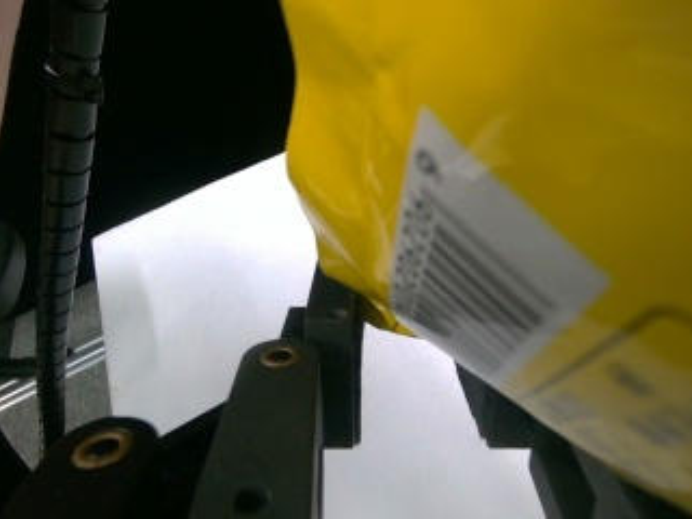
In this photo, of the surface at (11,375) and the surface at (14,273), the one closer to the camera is the surface at (14,273).
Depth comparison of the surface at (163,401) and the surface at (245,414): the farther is the surface at (163,401).
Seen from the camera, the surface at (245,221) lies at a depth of 353 mm.
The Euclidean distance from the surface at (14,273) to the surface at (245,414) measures 250 mm.
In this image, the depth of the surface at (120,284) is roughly 336 mm.
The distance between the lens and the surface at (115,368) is 285 mm.
